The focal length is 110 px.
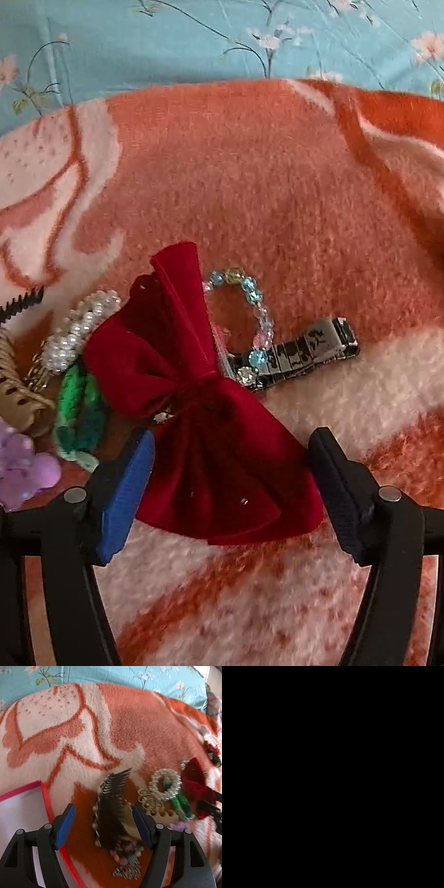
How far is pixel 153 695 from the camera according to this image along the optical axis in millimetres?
270

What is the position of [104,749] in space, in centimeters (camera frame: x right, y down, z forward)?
(-1.3, -5.4, 20.4)

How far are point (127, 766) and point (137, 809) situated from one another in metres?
0.107

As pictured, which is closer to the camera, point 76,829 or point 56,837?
point 56,837

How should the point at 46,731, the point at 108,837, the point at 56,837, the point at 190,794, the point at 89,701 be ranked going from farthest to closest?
the point at 89,701, the point at 46,731, the point at 190,794, the point at 108,837, the point at 56,837

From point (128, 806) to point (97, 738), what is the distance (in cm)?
14.9

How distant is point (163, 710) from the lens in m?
0.274

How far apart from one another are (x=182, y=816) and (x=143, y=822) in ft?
0.358

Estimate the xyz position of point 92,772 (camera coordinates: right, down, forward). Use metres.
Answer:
(-0.031, -0.009, 0.178)

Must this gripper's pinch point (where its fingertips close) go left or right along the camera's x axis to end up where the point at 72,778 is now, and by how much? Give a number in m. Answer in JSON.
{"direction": "left", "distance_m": 0.053}

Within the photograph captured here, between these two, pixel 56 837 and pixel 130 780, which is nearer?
pixel 56 837

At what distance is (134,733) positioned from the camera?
0.717ft

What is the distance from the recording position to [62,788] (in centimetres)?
15.2

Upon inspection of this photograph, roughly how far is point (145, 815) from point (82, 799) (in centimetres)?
9.7

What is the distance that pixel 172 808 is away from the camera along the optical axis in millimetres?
148

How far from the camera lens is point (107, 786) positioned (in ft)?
0.511

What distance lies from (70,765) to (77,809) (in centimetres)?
7.5

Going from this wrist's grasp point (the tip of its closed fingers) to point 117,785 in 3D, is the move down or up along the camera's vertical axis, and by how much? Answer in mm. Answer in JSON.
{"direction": "up", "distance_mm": 24}

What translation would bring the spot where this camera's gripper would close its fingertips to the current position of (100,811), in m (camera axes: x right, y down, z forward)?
(-0.004, 0.009, 0.007)

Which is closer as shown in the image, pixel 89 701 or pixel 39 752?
pixel 39 752

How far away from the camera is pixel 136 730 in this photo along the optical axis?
222 millimetres

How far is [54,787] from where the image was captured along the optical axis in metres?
0.149

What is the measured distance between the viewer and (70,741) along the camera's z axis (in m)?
0.189

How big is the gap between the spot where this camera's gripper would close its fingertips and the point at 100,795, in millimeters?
22

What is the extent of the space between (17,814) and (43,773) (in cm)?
8.5

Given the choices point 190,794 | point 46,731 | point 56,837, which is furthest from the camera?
point 46,731

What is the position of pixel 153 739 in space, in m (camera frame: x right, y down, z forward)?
(0.098, -0.085, 0.217)
